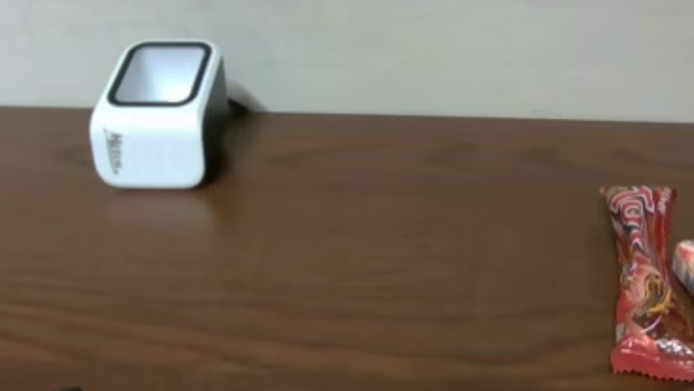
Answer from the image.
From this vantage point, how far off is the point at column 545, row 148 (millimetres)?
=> The point at column 545, row 148 sits about 549 millimetres away.
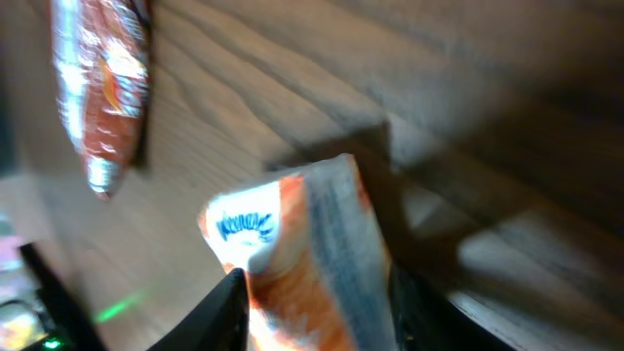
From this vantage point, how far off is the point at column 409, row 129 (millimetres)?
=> The point at column 409, row 129 sits about 86 millimetres away.
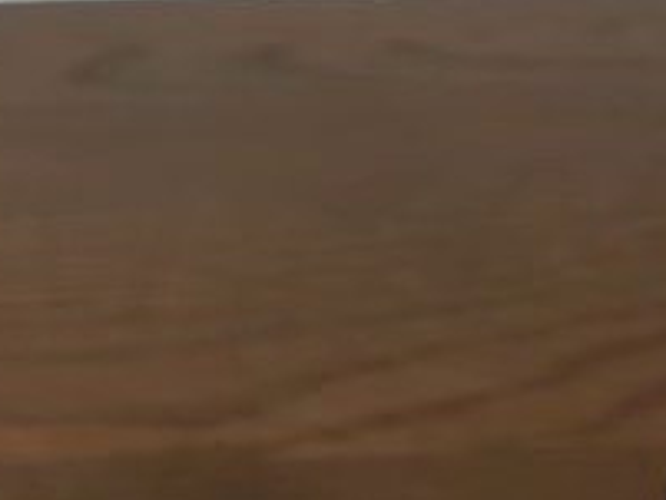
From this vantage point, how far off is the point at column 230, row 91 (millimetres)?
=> The point at column 230, row 91 sits about 514 millimetres away.
